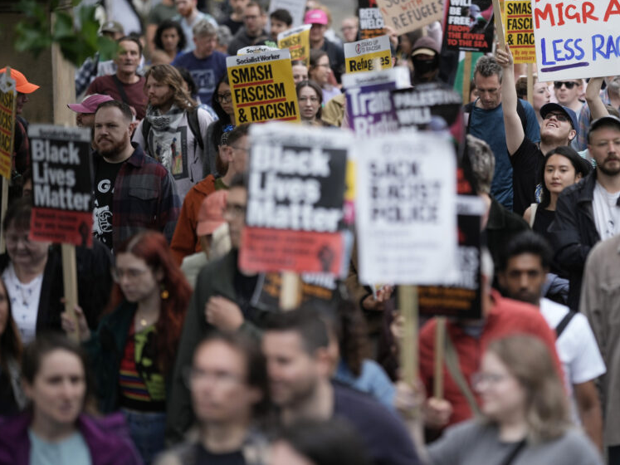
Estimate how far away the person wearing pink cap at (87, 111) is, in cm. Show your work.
Endpoints: (75, 115), (113, 98)
Real size: about 30.2 cm
Size in the image = sqrt((113 - 75)^2 + (115 - 98)^2) = 42 px
Focal length: about 2480 px
Depth = focal length * real size / size in the image = 2480 * 30.2 / 42 = 1783.2 cm
